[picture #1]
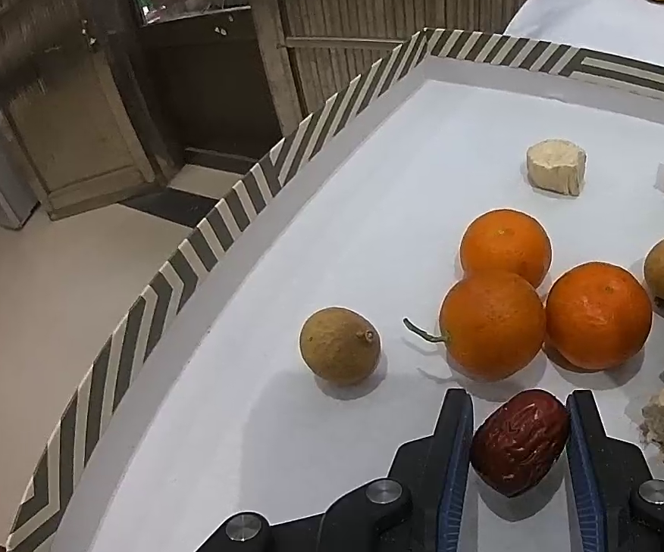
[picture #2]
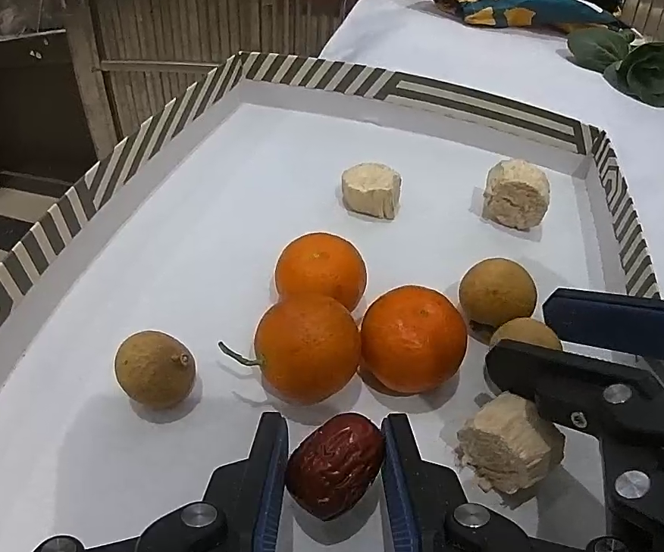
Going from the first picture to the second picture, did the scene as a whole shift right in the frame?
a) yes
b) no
b
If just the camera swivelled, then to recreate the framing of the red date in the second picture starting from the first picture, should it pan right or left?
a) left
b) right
b
